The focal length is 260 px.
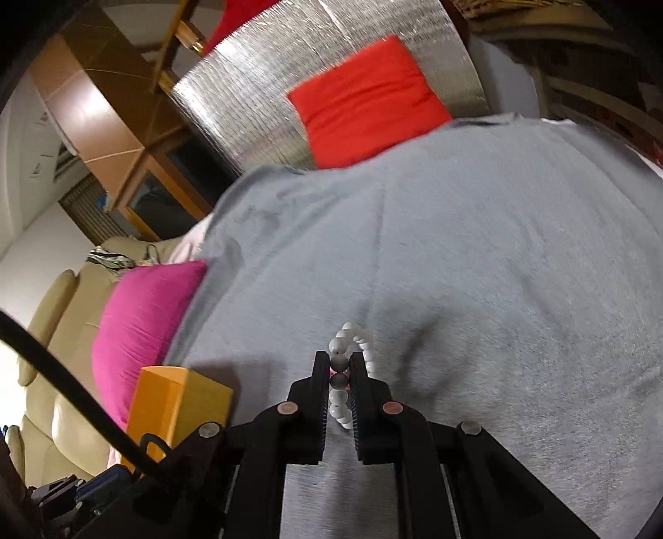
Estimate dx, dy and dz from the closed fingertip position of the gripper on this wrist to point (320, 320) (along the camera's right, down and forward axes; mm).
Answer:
(-17, -6, 141)

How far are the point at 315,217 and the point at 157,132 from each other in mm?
843

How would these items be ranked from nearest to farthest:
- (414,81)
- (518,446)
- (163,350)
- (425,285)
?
1. (518,446)
2. (425,285)
3. (163,350)
4. (414,81)

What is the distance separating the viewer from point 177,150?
0.744 meters

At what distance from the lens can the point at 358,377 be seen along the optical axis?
106 millimetres

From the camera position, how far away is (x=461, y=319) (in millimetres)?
186

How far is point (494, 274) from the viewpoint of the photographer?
7.54 inches

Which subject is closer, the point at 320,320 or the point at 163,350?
the point at 320,320

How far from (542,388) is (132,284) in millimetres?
710

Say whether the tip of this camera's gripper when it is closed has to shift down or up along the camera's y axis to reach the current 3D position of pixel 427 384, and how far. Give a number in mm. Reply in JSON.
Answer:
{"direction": "down", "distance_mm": 31}

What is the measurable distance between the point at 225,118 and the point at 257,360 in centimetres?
91.8

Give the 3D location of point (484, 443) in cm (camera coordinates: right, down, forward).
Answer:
(4.7, 4.8, 6.0)

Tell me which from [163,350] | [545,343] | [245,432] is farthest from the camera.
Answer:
[163,350]

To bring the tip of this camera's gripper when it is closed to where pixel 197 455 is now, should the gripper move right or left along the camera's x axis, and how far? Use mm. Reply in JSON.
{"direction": "left", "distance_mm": 42}

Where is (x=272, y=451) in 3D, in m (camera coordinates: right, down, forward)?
(-0.018, 0.045, 0.061)

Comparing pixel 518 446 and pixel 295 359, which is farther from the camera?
pixel 295 359

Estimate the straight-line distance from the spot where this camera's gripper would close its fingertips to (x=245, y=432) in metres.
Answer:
0.065

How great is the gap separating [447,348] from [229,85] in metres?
1.010

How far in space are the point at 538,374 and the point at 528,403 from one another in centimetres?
2.2

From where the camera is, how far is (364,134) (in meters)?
0.575

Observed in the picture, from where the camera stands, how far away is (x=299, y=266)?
365mm

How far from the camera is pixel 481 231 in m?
0.227

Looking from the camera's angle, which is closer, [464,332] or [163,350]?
[464,332]

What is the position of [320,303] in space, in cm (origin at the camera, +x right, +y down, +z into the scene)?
(-1.7, 1.3, 28.8)

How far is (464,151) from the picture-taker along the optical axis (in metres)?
0.343

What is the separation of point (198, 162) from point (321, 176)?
634mm

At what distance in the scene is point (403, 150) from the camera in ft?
1.509
